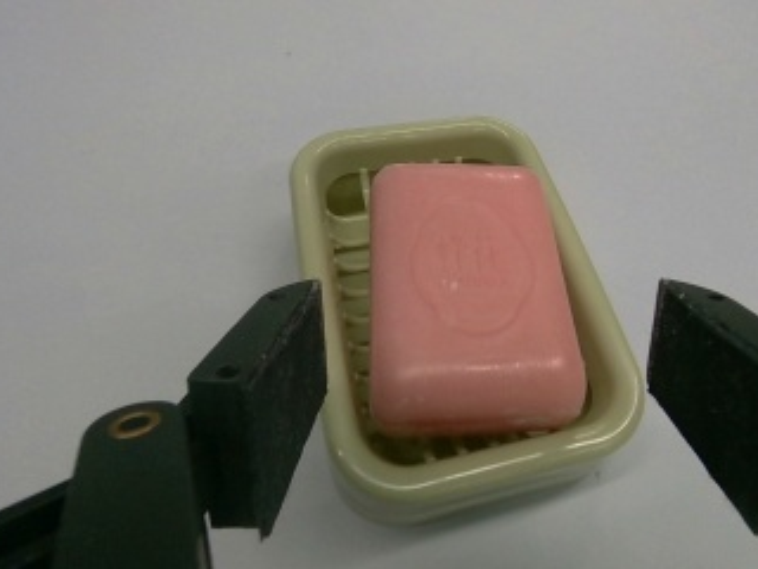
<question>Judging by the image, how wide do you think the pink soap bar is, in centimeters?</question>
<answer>about 5.1 cm</answer>
